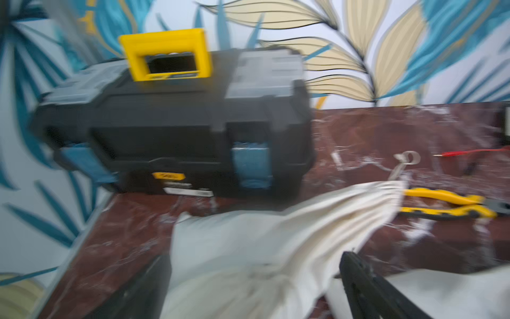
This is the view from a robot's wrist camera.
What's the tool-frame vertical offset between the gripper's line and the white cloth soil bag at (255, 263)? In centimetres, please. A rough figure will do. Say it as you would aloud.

Down: eight centimetres.

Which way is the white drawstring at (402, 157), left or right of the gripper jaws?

Right.

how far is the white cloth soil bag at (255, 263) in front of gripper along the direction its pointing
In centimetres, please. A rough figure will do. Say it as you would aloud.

Five centimetres.

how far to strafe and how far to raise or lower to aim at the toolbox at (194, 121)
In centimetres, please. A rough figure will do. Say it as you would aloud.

Left: seven centimetres, up: three centimetres.

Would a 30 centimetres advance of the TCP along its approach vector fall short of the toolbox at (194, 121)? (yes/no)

No.

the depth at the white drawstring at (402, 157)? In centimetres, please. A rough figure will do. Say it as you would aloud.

Thirty-six centimetres.

